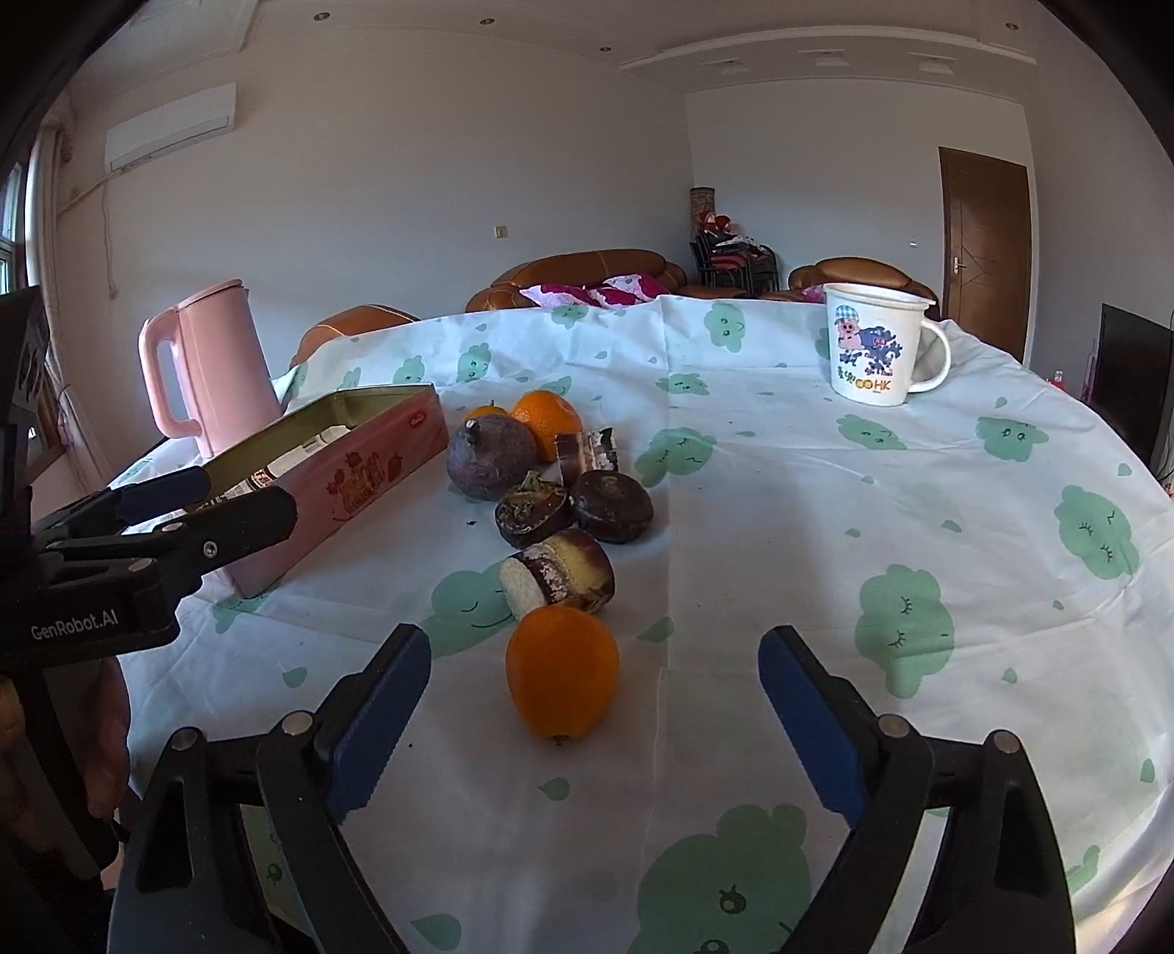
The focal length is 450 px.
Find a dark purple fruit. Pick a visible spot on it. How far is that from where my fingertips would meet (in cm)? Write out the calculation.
Where the fingertips would meet: at (595, 629), depth ≈ 12.9 cm
Dark purple fruit: at (491, 459), depth ≈ 23.0 cm
Ahead = object depth − fingertip depth = 23.0 − 12.9 = 10.1 cm
Right of the fingertips ≈ -5.4 cm
Down from the fingertips ≈ -6.1 cm
Distance = √(ahead² + right² + down²) = √(10.1² + (-5.4)² + (-6.1)²) = 13.0 cm
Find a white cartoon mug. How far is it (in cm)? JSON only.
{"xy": [874, 326], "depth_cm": 29.1}
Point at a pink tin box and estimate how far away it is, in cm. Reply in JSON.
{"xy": [397, 432], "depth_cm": 28.4}
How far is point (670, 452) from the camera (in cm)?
26.5
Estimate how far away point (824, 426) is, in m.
0.294
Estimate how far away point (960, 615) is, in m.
0.136
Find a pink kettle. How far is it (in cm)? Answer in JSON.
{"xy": [221, 372], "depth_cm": 40.8}
